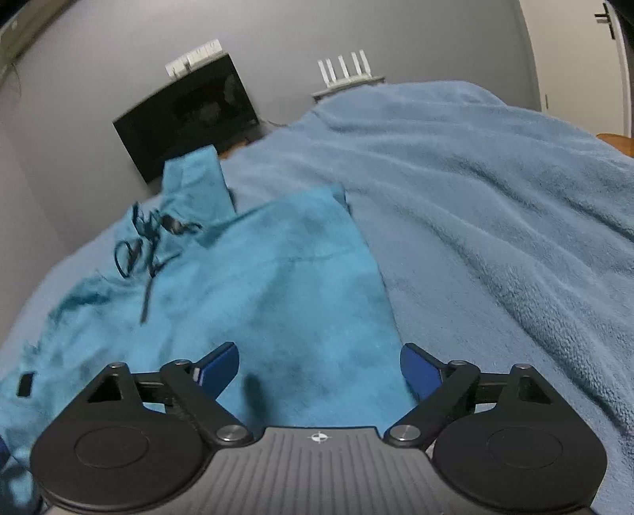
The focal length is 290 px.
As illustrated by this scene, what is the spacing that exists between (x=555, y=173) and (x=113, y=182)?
2.385 metres

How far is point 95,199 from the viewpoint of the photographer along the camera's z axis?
1795 millimetres

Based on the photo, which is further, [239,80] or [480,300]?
[239,80]

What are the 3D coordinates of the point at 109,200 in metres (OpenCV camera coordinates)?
(-1.564, -0.532, 1.822)

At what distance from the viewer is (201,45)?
1.380 meters

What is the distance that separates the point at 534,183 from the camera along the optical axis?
0.689 feet

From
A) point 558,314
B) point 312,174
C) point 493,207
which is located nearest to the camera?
point 558,314

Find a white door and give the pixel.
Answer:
(583,56)

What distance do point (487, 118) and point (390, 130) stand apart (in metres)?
0.157

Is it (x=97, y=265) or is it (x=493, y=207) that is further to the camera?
(x=97, y=265)

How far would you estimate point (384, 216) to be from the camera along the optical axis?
0.278 meters

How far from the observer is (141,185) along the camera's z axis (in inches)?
71.23

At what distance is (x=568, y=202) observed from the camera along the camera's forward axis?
0.180 meters

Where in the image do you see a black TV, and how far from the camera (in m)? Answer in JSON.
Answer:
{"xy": [186, 115], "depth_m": 1.463}

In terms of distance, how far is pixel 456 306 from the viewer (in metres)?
0.176

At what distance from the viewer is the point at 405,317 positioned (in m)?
0.193

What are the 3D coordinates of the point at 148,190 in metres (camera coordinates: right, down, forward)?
(-1.199, -0.570, 1.841)

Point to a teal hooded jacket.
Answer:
(258, 289)

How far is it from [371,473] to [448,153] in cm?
33.3

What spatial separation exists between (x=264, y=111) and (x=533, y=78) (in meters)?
2.245

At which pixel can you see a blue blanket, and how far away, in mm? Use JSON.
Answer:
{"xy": [495, 206], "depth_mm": 223}
